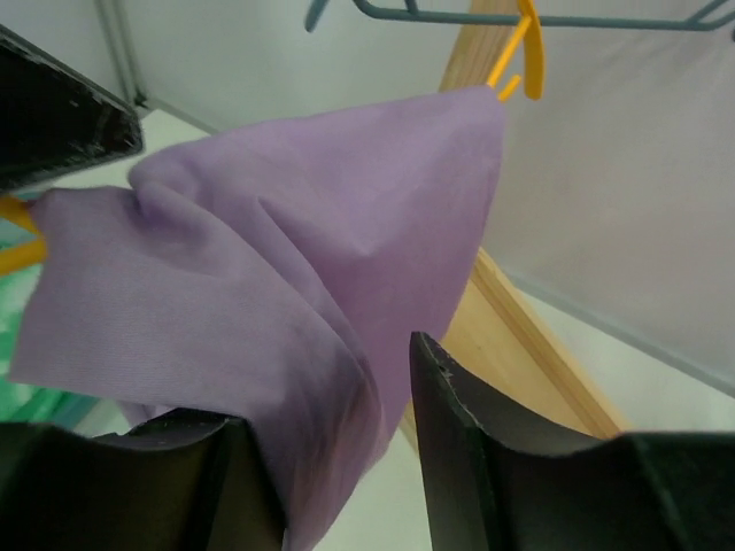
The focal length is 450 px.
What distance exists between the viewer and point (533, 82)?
312 millimetres

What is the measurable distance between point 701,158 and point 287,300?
55.6cm

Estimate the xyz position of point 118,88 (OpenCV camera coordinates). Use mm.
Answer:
(-429, -328, 768)

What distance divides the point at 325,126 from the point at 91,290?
115 mm

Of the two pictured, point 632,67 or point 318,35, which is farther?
point 318,35

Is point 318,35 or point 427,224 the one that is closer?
point 427,224

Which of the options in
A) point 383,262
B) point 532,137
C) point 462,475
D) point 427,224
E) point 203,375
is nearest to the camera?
point 462,475

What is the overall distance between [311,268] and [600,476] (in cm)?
10.9

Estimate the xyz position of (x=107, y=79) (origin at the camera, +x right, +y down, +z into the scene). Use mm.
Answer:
(-432, -332, 739)

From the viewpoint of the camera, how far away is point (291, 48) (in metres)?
0.604

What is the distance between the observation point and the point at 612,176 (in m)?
0.545

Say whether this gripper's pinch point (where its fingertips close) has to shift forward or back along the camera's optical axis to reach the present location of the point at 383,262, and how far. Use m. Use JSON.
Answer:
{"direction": "forward", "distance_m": 0.024}

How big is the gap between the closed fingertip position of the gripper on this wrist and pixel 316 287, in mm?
27

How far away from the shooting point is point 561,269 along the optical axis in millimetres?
682

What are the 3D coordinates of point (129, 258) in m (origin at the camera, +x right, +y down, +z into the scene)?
(-0.057, -0.005, 0.106)

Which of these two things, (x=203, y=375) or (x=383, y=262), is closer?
(x=203, y=375)

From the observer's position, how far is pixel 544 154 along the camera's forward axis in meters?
0.563

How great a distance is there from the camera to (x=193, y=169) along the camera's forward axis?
0.447 ft

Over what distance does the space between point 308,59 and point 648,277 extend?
55.9cm

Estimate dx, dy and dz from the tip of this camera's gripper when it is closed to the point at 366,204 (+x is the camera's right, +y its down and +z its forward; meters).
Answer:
(0.003, -0.049, 0.027)

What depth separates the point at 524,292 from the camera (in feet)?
2.326

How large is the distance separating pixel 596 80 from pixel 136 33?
2.207ft

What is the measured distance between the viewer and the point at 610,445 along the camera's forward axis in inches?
1.37

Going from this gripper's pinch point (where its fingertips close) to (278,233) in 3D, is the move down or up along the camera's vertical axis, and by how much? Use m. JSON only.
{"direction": "up", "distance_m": 0.034}

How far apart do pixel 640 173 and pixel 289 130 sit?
1.660ft

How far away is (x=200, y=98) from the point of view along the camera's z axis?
2.437 feet

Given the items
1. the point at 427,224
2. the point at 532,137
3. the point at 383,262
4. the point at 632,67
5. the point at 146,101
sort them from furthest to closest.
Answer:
the point at 146,101 > the point at 532,137 > the point at 632,67 > the point at 427,224 > the point at 383,262
